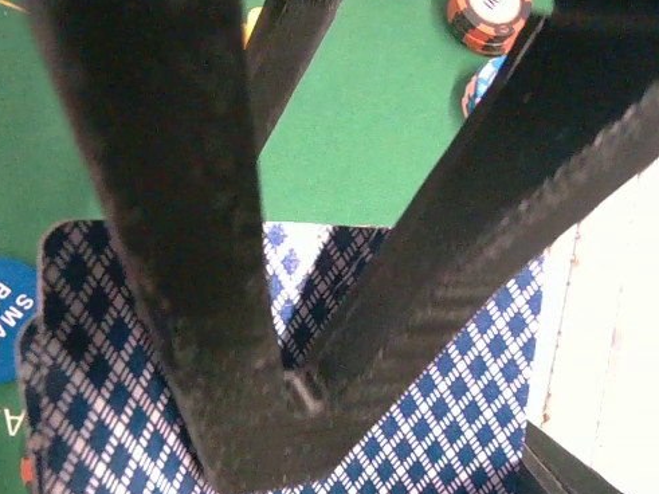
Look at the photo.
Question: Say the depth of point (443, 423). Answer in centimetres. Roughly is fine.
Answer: The depth is 7 centimetres.

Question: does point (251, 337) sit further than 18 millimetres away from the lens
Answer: Yes.

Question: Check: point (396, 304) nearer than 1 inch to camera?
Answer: No.

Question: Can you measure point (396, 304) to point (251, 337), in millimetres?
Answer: roughly 18 millimetres

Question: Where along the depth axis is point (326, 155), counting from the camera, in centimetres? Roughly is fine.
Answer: I'd say 24 centimetres.

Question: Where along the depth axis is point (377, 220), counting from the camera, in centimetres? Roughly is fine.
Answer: Around 24 centimetres.

